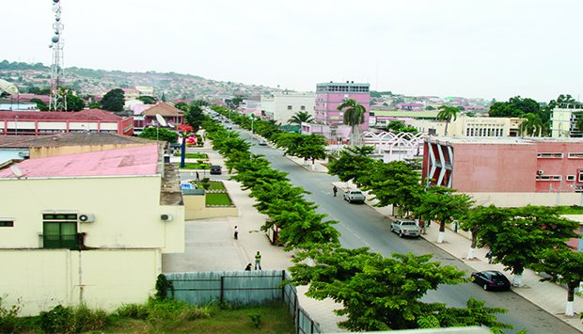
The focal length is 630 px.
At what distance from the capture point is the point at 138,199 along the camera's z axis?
22250mm

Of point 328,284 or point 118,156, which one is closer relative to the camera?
point 328,284

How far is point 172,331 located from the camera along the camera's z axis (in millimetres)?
19219

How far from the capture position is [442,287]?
2536 cm

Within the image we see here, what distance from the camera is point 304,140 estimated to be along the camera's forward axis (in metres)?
70.2

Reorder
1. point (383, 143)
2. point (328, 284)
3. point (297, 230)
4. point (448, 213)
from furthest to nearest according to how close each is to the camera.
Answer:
1. point (383, 143)
2. point (448, 213)
3. point (297, 230)
4. point (328, 284)

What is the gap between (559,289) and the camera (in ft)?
84.5

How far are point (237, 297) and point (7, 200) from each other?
28.1 ft

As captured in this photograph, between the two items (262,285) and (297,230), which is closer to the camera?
(262,285)

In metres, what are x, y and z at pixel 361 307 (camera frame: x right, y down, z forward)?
(1.82, 3.64, 16.34)

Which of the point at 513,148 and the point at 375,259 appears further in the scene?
the point at 513,148

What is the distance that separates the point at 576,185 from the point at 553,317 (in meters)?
25.7

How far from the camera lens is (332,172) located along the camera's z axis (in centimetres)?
5025

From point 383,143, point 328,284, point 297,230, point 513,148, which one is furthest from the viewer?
point 383,143

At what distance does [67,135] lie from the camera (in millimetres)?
48719

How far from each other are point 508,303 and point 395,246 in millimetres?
9411

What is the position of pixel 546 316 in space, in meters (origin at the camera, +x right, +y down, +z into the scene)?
(9.12, 5.34, 22.50)

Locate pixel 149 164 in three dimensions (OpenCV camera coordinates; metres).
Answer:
(-6.21, -0.12, 27.45)

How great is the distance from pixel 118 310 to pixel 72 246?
272cm

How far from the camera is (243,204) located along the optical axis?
148 ft

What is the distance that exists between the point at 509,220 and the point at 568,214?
651 inches

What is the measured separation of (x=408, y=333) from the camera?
15.0 feet

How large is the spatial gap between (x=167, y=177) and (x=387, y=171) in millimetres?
14007
